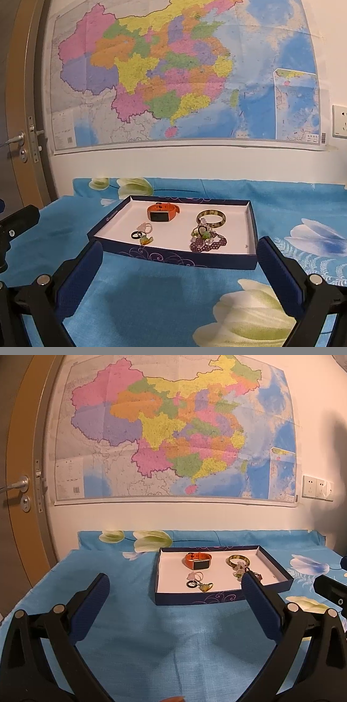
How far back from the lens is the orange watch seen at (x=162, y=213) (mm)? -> About 394 millimeters.
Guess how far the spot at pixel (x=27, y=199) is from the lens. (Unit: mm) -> About 597 millimeters.
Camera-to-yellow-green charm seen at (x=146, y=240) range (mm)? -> About 334 millimeters.
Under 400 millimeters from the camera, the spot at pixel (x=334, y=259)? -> Yes.
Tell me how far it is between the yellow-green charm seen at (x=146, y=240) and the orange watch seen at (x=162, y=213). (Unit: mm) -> About 77 millimeters.
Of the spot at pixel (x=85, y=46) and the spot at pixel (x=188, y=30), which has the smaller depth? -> The spot at pixel (x=188, y=30).
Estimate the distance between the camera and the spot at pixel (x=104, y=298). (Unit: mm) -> About 209 millimeters.
